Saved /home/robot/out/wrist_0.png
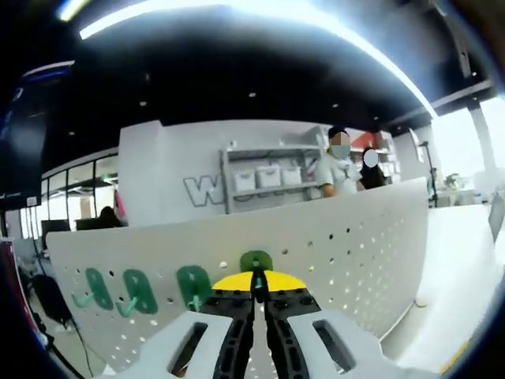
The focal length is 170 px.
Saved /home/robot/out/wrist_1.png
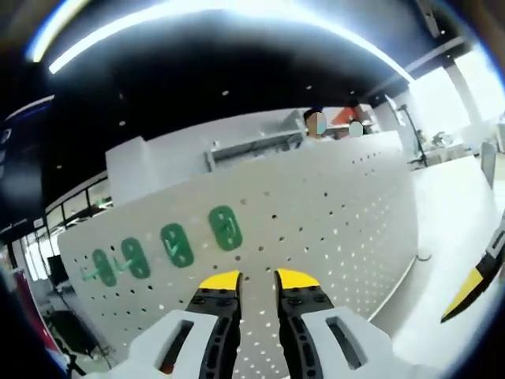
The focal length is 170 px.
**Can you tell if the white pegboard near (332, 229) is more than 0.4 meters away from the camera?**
No.

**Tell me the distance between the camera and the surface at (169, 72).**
Somewhere near 1.38 meters.

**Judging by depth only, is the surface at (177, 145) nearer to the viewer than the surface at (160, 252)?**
No.

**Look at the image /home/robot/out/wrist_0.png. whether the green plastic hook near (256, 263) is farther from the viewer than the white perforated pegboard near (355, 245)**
No.

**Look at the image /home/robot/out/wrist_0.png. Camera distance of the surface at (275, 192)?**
2.46 meters or so.

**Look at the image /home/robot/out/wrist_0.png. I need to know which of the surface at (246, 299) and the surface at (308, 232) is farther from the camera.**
The surface at (308, 232) is more distant.

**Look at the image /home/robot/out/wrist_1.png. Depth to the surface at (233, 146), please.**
Estimated at 2.16 meters.

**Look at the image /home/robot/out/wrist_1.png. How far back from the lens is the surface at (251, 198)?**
About 0.17 meters from the camera.

